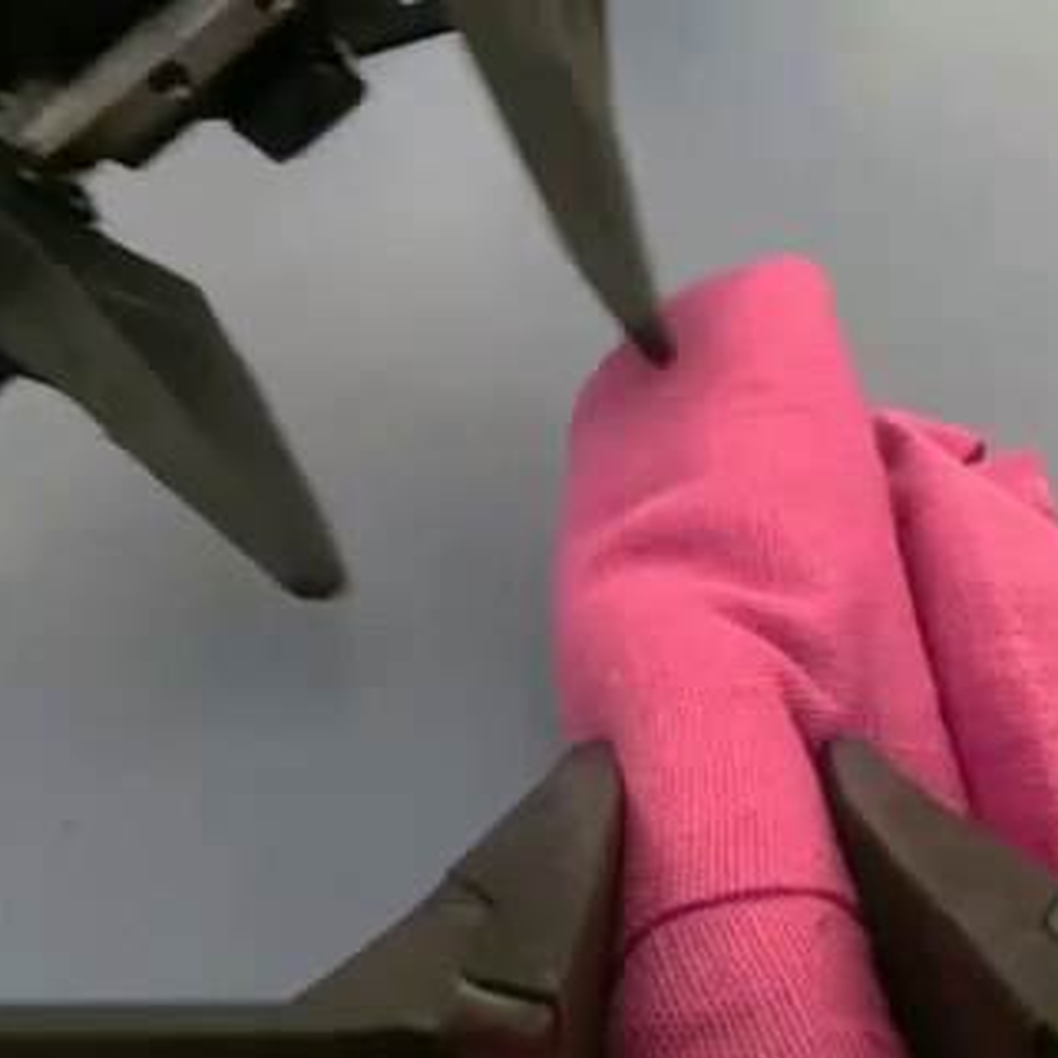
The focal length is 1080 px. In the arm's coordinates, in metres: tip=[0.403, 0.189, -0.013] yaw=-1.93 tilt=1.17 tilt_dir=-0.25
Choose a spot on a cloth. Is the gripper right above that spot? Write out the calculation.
Cloth: at (828, 576)
Where the gripper would land: (732, 781)
Error right in the picture: about 0.013 m
Error up in the picture: about 0.013 m
Picture right, in the arm's axes = (cos(yaw), sin(yaw)) = (cos(-1.93), sin(-1.93)) = (-0.352, -0.936)
Picture up, in the arm's axes = (-sin(yaw), cos(yaw)) = (0.936, -0.352)
Move = error right * picture right + error up * picture up = 0.013 * (-0.352, -0.936) + 0.013 * (0.936, -0.352) = (0.008, -0.017) m
New position = tip + move = (0.403, 0.189) + (0.008, -0.017) = (0.411, 0.172) m
Length of the move = sqrt(0.008^2 + (-0.017)^2) = 0.019 m
Lined up (within 0.02 m)? 0.019 < 0.02, so yes
